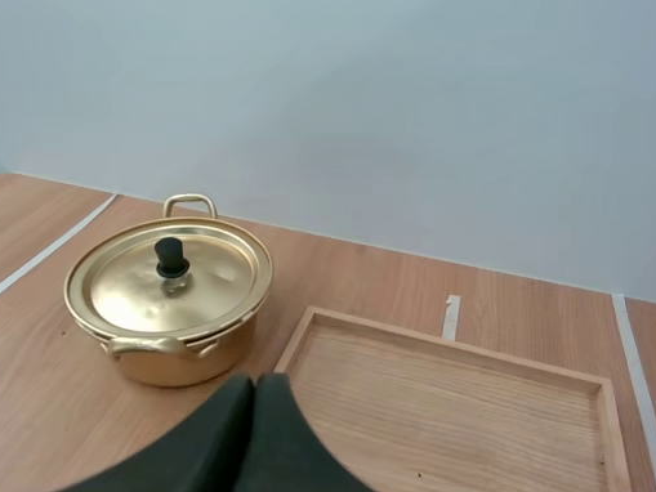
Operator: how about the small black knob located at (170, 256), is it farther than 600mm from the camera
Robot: no
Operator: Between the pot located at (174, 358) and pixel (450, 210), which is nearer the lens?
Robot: pot located at (174, 358)
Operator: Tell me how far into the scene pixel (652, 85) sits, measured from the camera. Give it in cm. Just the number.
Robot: 41.3
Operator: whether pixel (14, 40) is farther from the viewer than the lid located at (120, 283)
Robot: yes
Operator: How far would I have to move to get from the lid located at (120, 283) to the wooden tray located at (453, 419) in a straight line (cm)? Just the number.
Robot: 27.2
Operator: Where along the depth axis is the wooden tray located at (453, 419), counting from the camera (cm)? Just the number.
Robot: 37.1
